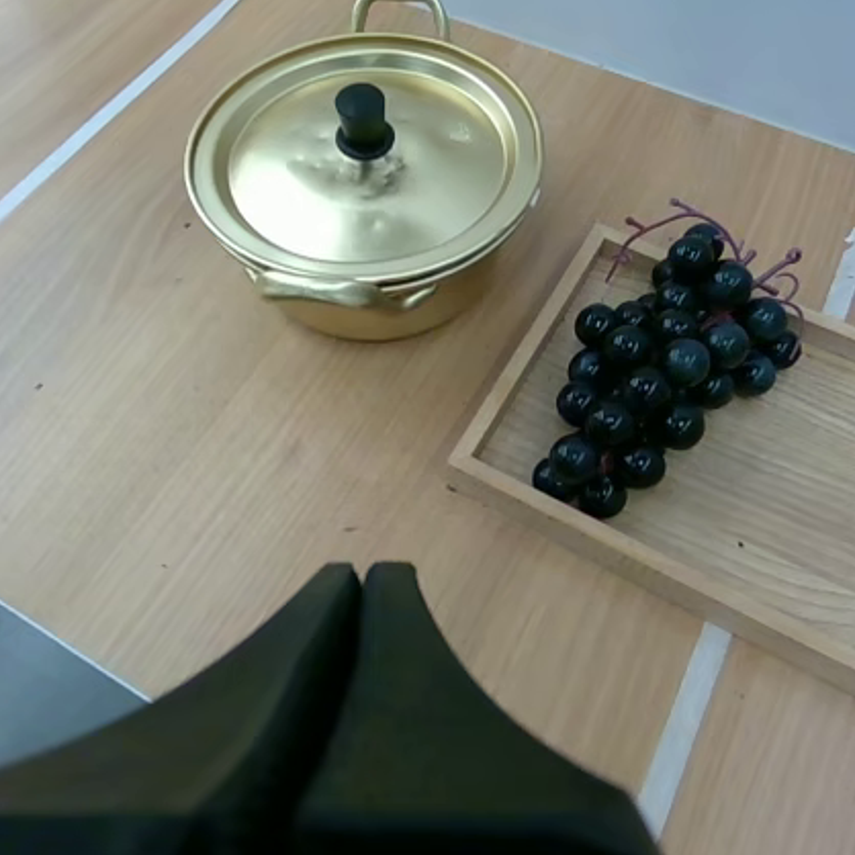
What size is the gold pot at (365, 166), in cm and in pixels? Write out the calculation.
Real size ≈ 16.6 cm
Edge pixels: (282, 54), (473, 299)
Size in the image = √((473 - 282)² + (299 - 54)²) = 311 px
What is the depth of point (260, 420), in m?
0.390
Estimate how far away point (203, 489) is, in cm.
37.0
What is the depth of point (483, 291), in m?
0.425
